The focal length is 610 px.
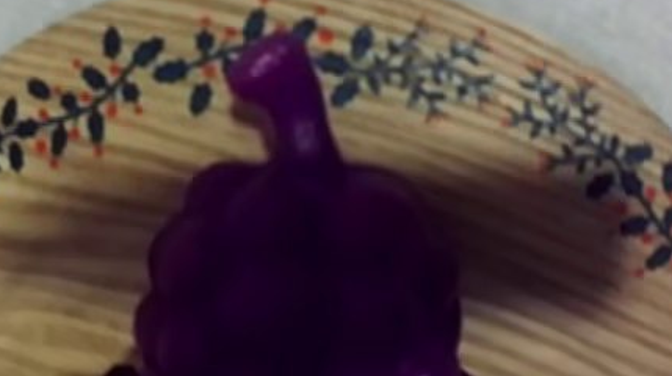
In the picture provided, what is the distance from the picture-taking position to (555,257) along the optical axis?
15.0 centimetres

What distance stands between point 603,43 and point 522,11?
24 millimetres

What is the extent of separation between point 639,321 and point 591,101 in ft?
0.20

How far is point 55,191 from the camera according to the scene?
158 millimetres

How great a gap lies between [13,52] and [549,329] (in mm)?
168

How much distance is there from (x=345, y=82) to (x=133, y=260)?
7.4cm

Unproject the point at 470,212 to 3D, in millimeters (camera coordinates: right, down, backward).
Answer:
(34, 6, -151)

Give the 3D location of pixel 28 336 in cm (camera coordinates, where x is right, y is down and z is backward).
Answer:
(-9.2, 4.4, -16.2)

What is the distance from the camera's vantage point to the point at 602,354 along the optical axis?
151 mm

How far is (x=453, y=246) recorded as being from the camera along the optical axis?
0.15m

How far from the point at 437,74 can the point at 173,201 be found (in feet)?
0.25

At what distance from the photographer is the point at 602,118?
0.481 feet

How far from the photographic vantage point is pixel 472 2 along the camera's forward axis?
0.15m

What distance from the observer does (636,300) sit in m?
0.15

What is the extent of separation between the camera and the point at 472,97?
14.8 cm

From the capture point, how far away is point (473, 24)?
147 mm

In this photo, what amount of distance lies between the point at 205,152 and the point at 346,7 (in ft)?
0.17

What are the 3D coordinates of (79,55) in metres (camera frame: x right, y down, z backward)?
(-0.070, -0.037, -0.154)
